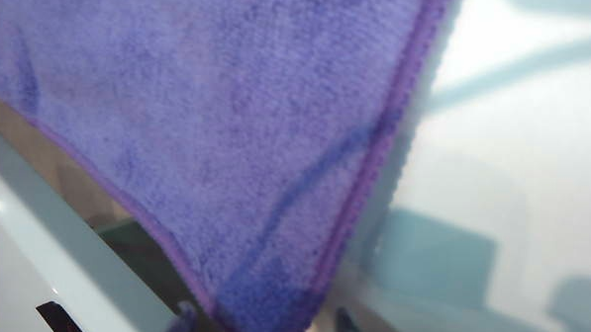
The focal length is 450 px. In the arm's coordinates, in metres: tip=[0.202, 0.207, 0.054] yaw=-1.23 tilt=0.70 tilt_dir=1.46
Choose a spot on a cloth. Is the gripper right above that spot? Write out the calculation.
Cloth: at (221, 53)
Where the gripper would land: (311, 280)
Gap right in the picture ~ -0.030 m
Gap up in the picture ~ 0.051 m
Picture right, in the arm's axes = (cos(yaw), sin(yaw)) = (cos(-1.23), sin(-1.23)) = (0.334, -0.942)
Picture up, in the arm's axes = (-sin(yaw), cos(yaw)) = (0.942, 0.334)
Move = gap right * picture right + gap up * picture up = -0.030 * (0.334, -0.942) + 0.051 * (0.942, 0.334) = (0.038, 0.045) m
Target = tip + move = (0.202, 0.207) + (0.038, 0.045) = (0.240, 0.252) m
Length of the move = sqrt(0.038**2 + 0.045**2) = 0.059 m
Lined up (within 0.02 m)? 0.059 >= 0.02, so no
